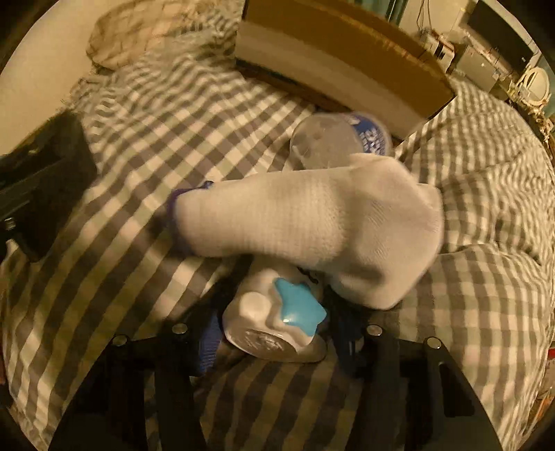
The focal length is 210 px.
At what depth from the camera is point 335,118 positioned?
0.13 meters

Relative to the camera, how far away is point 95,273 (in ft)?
0.25

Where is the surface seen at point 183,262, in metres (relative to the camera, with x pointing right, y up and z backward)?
(-0.048, -0.015, -0.101)

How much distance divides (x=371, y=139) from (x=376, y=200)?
0.332ft

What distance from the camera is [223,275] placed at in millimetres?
110

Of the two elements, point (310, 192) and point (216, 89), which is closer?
point (310, 192)

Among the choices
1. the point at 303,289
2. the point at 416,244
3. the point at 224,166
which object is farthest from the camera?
the point at 224,166

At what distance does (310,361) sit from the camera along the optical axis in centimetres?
8.7

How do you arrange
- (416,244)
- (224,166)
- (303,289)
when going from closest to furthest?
(416,244), (303,289), (224,166)

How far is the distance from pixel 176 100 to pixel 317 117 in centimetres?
11.2

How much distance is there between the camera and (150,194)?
0.10 metres

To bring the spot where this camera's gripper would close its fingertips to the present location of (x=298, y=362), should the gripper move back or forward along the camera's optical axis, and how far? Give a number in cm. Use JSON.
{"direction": "back", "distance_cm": 3.9}

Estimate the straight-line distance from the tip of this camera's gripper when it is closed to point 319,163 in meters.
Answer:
0.09

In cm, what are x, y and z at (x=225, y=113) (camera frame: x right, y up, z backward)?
(-3.7, 8.5, -13.4)

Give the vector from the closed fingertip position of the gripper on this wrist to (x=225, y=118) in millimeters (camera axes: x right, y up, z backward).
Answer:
(-38, 117, -3)

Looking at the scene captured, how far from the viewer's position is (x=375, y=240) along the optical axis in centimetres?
6.4

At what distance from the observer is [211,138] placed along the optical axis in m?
0.13

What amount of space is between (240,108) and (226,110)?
0.77 inches

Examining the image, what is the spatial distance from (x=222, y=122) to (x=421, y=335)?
17.2 cm

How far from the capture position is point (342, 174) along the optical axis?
7.0 centimetres

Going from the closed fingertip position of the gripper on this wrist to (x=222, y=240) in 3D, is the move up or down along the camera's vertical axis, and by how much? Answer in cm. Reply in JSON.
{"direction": "up", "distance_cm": 3.3}

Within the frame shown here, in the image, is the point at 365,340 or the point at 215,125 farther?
the point at 215,125

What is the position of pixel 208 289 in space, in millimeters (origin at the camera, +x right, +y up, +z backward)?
(-36, -30, -105)

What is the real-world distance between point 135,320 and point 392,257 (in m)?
0.11

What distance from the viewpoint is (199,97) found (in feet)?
0.44

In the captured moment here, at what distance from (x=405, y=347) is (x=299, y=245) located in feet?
0.20

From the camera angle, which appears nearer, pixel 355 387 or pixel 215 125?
pixel 355 387
